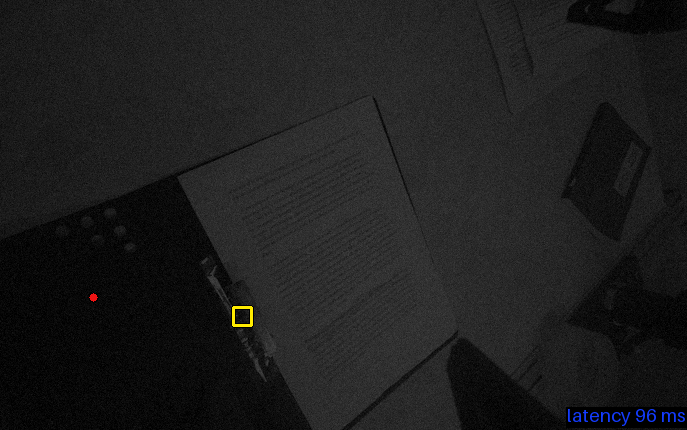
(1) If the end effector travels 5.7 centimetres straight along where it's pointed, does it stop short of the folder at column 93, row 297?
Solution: Yes.
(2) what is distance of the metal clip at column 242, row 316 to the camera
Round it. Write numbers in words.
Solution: Twenty-three centimetres.
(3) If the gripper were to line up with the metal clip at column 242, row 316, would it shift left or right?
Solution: Left.
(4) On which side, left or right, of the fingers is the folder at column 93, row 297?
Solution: Left.
